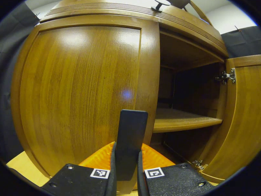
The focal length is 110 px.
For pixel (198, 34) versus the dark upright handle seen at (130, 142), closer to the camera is the dark upright handle seen at (130, 142).
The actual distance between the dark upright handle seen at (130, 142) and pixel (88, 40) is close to 0.174 m.
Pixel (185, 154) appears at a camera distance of 0.354 m.
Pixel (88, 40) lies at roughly 0.126 m from the camera.
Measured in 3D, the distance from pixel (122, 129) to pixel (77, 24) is 0.201 m.
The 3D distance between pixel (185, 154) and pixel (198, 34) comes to 0.509 m.
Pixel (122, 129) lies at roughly 0.115 m from the camera.
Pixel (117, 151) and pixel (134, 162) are 0.030 m apart.
